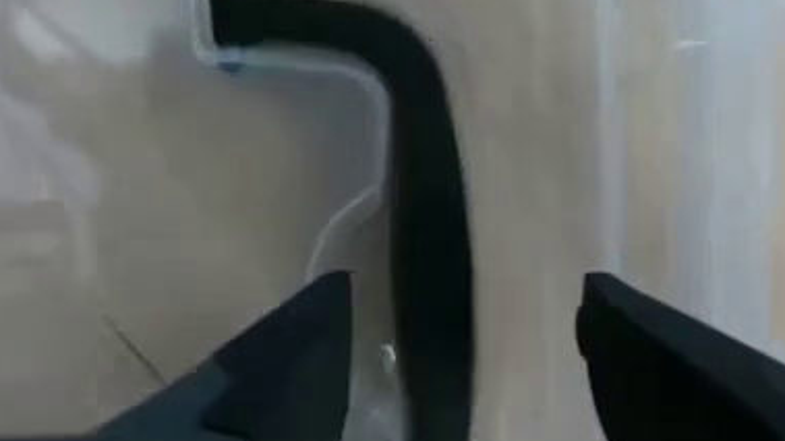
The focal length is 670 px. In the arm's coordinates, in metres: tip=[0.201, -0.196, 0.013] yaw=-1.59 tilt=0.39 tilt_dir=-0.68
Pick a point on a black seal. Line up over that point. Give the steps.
Black seal: at (427, 226)
Where the gripper would land: (434, 274)
Gap right in the image ≈ -0.001 m
Gap up in the image ≈ 0.010 m
Image right, in the arm's axes = (cos(yaw), sin(yaw)) = (cos(-1.59), sin(-1.59)) = (-0.019, -1.000)
Image up, in the arm's axes = (-sin(yaw), cos(yaw)) = (1.000, -0.019)
Move = gap right × image right + gap up × image up = -0.001 × (-0.019, -1.000) + 0.010 × (1.000, -0.019) = (0.010, 0.001) m
Goal = tip + move = (0.201, -0.196) + (0.010, 0.001) = (0.211, -0.195) m
Length of the move = √(0.010² + 0.001²) = 0.010 m
Lined up before moving (within 0.02 m)? 0.010 < 0.02, so yes
